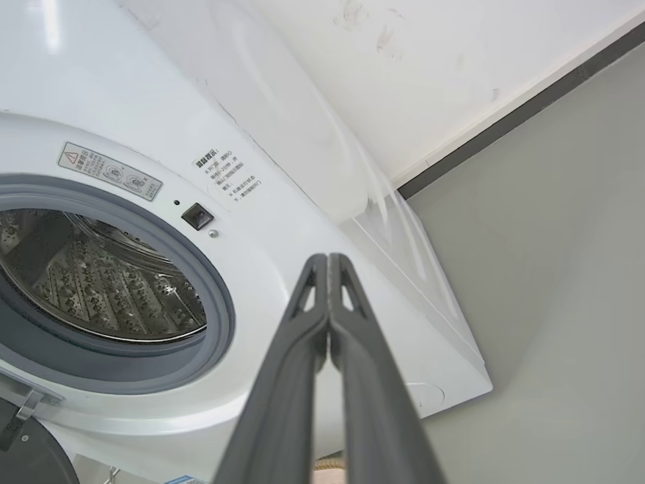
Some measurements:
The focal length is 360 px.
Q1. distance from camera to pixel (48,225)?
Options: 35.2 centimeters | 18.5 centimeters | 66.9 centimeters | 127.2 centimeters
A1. 66.9 centimeters

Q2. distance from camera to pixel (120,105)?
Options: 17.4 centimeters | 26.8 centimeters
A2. 26.8 centimeters

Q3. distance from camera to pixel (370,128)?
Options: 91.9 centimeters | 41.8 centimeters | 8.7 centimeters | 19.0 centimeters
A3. 91.9 centimeters

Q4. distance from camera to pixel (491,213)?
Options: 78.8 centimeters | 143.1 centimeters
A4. 78.8 centimeters

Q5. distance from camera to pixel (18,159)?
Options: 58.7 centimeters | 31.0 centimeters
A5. 31.0 centimeters

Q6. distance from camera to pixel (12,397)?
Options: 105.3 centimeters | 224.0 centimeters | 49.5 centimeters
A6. 49.5 centimeters

